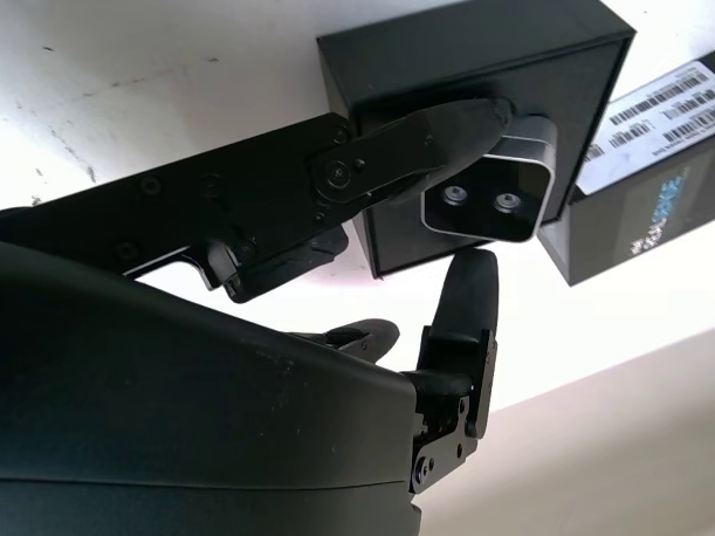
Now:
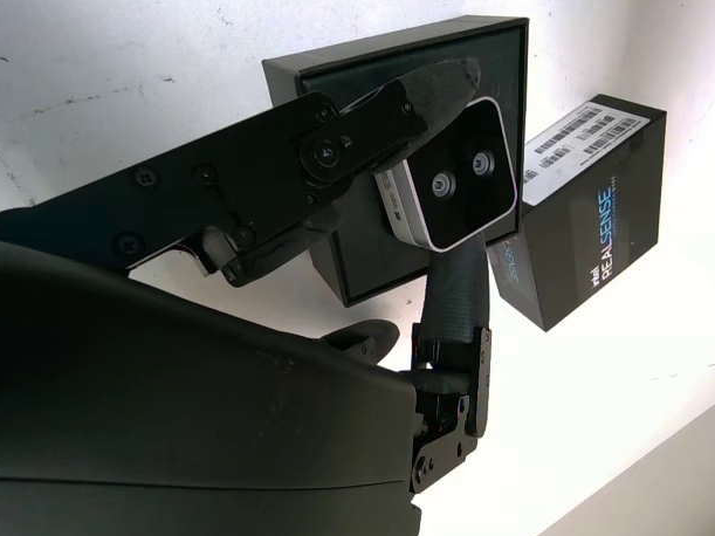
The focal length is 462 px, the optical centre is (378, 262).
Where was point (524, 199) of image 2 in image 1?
[579, 184]
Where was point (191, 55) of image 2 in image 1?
[237, 35]
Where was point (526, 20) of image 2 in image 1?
[630, 32]
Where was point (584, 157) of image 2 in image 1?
[661, 144]
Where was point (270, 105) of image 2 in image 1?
[321, 80]
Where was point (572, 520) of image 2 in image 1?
[561, 387]
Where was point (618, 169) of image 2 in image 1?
[695, 160]
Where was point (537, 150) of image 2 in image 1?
[613, 119]
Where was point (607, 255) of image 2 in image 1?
[657, 231]
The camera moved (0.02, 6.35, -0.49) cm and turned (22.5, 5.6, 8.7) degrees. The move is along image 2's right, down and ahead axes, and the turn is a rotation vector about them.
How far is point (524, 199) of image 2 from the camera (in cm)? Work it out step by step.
Match in image 1: (579, 184)
Lens distortion: small
With the camera's turn undone = (579, 184) rotated by (-22.5, -5.6, -8.7) degrees = (527, 341)
Parallax in y = 341 − 199 = 142 px
Pixels from centre = 341 − 262 = 79 px
Depth = (focal length × move down − pixels from centre × move ahead) ÷ parallax = (462 × 6.35 − 79 × (-0.49)) ÷ 142 = (2933.7 − (-38.71)) ÷ 142 = 2972.41 ÷ 142 = 20.9 cm
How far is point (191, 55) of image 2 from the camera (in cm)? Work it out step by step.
Match in image 1: (237, 35)
Lens distortion: small
With the camera's turn undone = (237, 35) rotated by (-22.5, -5.6, -8.7) degrees = (184, 253)
Parallax in y = 253 − 55 = 198 px
Pixels from centre = 253 − 262 = -9 px
Depth = (focal length × move down − pixels from centre × move ahead) ÷ parallax = (462 × 6.35 − (-9) × (-0.49)) ÷ 198 = (2933.7 − 4.41) ÷ 198 = 2929.29 ÷ 198 = 14.8 cm
